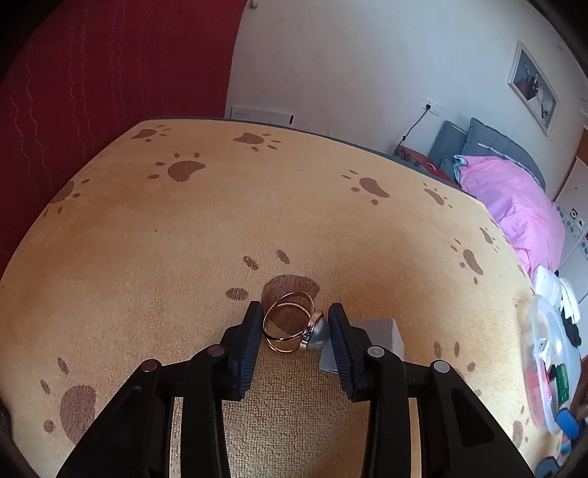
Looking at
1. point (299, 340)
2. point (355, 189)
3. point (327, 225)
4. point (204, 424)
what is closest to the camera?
point (204, 424)

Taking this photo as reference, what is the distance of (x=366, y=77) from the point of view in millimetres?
1085

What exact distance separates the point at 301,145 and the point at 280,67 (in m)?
1.221

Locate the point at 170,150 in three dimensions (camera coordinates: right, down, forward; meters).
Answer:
(-0.151, -0.121, 0.226)

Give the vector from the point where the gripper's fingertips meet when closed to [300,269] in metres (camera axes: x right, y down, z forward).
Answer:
(0.004, -0.021, 0.026)

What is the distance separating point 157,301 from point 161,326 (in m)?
0.017

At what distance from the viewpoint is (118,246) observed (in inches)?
5.12

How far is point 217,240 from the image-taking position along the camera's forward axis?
0.513ft

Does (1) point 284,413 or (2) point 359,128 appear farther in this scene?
(2) point 359,128

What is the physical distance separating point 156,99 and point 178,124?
19.7cm

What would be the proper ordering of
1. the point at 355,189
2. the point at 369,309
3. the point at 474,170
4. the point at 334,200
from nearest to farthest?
the point at 369,309, the point at 334,200, the point at 355,189, the point at 474,170

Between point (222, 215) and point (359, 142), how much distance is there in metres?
1.531

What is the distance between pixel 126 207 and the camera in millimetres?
154

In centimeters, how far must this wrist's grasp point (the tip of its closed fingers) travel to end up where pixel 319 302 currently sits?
2.1

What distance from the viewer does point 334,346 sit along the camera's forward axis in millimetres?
101

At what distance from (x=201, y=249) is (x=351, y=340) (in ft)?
0.373

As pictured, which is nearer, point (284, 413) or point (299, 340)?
point (284, 413)

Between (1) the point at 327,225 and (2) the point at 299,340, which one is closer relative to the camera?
(2) the point at 299,340

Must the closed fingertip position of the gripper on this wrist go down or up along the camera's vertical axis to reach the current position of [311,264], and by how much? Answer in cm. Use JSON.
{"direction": "up", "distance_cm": 2.4}

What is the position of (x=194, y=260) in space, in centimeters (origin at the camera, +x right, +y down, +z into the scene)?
(-6.7, 0.7, 14.1)

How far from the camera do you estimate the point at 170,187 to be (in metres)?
0.182

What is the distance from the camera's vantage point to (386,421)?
0.044 m

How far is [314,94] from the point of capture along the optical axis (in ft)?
3.894

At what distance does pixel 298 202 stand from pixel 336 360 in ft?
0.488

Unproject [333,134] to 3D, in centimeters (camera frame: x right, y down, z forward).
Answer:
(26.2, -78.8, 138.5)

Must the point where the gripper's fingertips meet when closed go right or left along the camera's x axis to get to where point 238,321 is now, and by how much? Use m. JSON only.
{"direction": "left", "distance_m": 0.032}

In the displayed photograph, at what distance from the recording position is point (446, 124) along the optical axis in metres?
1.234
